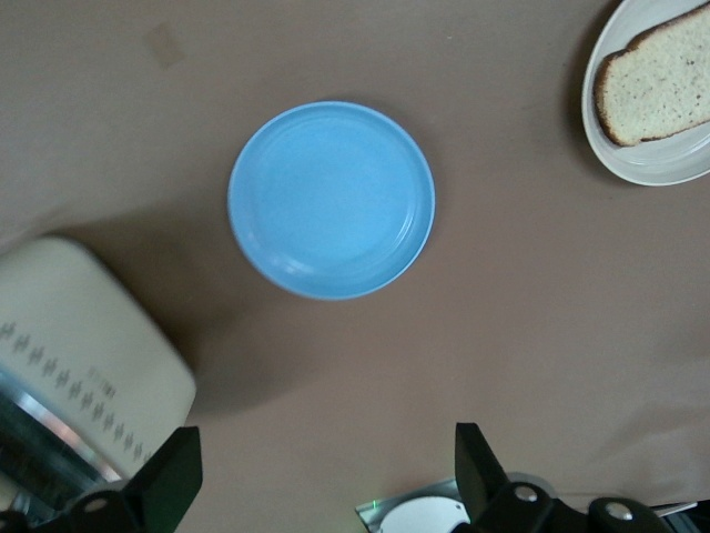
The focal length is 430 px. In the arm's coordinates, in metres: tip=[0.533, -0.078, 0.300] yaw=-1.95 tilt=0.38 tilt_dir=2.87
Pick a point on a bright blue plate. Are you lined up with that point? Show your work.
Bright blue plate: pixel (331, 200)
Spot straight below the gripper: (333, 199)
Offset right in the image ≈ -0.003 m
Offset up in the image ≈ -0.001 m
Image right, in the arm's axes = (cos(yaw), sin(yaw)) = (cos(-1.95), sin(-1.95)) = (-0.370, -0.929)
Image up, in the arm's axes = (-sin(yaw), cos(yaw)) = (0.929, -0.370)
Move = offset right × image right + offset up × image up = -0.003 × (-0.370, -0.929) + (-0.001) × (0.929, -0.370) = (0.000, 0.003) m
Goal = tip + move = (0.533, -0.078) + (0.000, 0.003) = (0.533, -0.075) m
Length of the move = √(0.000² + 0.003²) = 0.003 m
Lined up (within 0.02 m)? 0.003 < 0.02, so yes
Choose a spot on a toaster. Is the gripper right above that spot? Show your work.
Toaster: pixel (78, 355)
Spot straight below the gripper: (333, 199)
Offset right in the image ≈ -0.221 m
Offset up in the image ≈ -0.092 m
Image right, in the arm's axes = (cos(yaw), sin(yaw)) = (cos(-1.95), sin(-1.95)) = (-0.370, -0.929)
Image up, in the arm's axes = (-sin(yaw), cos(yaw)) = (0.929, -0.370)
Move = offset right × image right + offset up × image up = -0.221 × (-0.370, -0.929) + (-0.092) × (0.929, -0.370) = (-0.004, 0.239) m
Goal = tip + move = (0.533, -0.078) + (-0.004, 0.239) = (0.529, 0.161) m
Length of the move = √((-0.004)² + 0.239²) = 0.239 m
Lined up (within 0.02 m)? 0.239 ≥ 0.02, so no
